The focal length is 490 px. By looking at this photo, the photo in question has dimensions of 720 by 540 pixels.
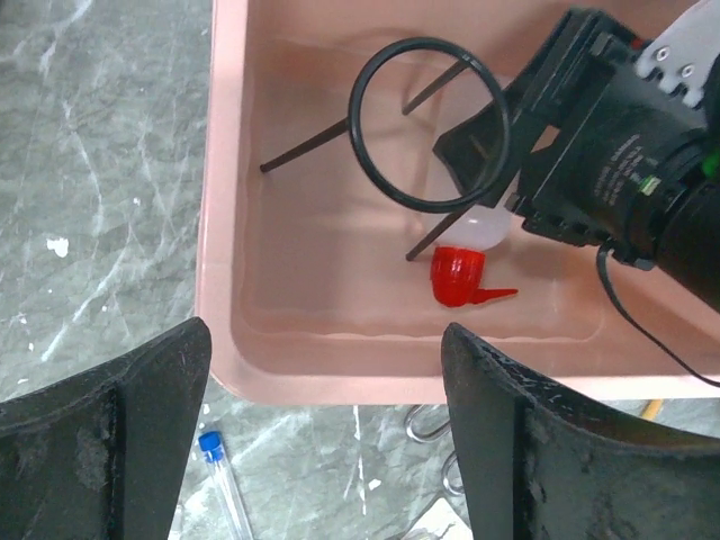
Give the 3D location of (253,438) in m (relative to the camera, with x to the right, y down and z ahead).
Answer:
(-0.070, 0.111, 0.318)

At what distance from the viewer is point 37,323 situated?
0.284 metres

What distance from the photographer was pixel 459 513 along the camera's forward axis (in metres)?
0.356

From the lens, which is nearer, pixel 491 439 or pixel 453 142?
pixel 491 439

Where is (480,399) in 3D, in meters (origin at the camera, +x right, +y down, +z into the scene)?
(0.026, 0.028, 0.107)

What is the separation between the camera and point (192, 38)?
317 mm

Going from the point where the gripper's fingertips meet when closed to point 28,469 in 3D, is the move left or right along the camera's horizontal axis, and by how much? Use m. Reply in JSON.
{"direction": "left", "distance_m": 0.033}

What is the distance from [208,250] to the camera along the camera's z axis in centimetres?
17.4

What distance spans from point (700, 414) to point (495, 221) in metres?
0.281

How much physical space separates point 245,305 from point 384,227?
11.1cm

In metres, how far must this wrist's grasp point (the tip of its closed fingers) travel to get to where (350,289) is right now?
0.190

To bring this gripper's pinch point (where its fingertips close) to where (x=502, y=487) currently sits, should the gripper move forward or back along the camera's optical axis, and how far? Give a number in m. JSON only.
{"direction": "back", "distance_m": 0.057}

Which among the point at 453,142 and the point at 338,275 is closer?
the point at 453,142

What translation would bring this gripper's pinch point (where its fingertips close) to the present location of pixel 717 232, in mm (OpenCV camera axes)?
(138, -32, 26)

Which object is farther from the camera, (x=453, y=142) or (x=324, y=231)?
(x=324, y=231)

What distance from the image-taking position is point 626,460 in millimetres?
53

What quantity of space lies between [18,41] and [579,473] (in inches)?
14.39

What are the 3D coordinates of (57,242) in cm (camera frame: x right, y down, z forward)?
(-18.5, -1.7, 28.9)

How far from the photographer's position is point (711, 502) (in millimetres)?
46

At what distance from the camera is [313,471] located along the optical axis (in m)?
0.328

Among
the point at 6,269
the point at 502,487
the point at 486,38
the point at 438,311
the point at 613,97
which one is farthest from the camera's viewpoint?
the point at 438,311

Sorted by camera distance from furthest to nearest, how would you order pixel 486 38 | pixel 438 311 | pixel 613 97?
1. pixel 438 311
2. pixel 486 38
3. pixel 613 97

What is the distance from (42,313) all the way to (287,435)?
171mm

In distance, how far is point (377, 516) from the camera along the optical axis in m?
0.339

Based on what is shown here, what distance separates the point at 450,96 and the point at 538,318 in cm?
18.4

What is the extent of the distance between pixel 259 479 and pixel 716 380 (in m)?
0.267

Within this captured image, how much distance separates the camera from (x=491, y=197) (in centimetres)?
26.3
